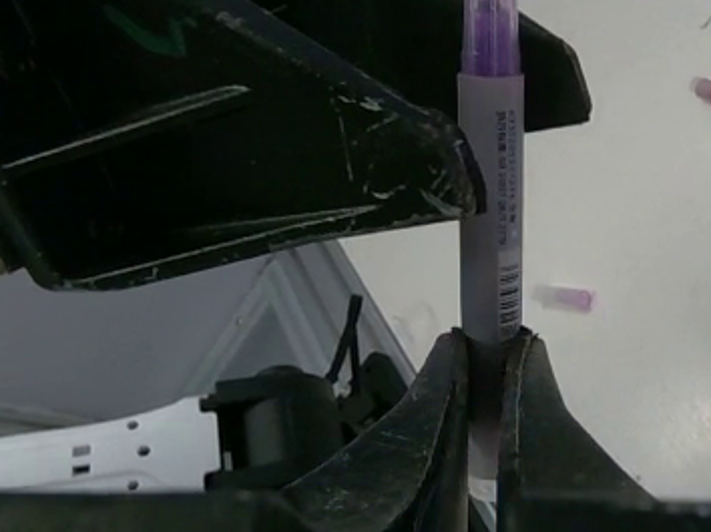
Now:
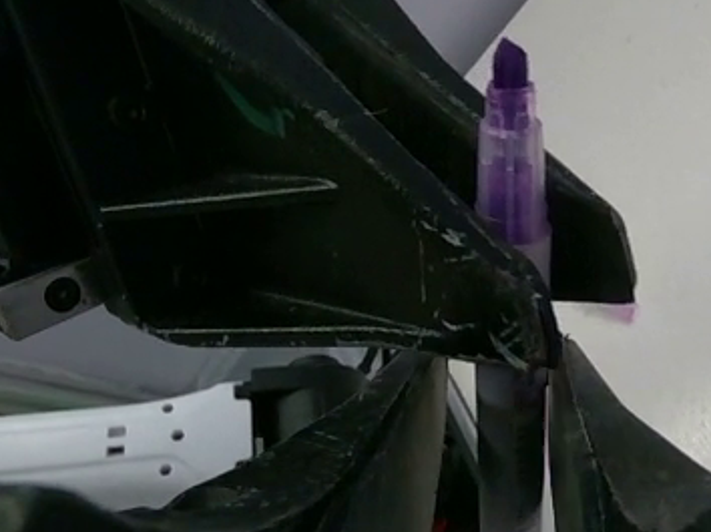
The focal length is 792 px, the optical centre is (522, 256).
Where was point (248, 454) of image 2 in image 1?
[216, 465]
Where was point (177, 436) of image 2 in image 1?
[143, 452]
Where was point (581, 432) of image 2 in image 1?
on the gripper
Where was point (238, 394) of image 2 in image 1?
[203, 407]
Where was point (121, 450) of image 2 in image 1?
[86, 469]
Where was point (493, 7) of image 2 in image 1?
hidden
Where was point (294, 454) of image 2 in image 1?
on the gripper
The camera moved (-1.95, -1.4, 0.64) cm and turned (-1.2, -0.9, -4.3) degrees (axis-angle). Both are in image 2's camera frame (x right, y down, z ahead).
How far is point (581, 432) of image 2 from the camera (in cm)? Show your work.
In image 1: it moves with the camera, so can't triangulate
Depth by eye ≈ 9.8 cm
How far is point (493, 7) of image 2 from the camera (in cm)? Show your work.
In image 1: hidden, so can't triangulate
Depth by eye ≈ 66.1 cm
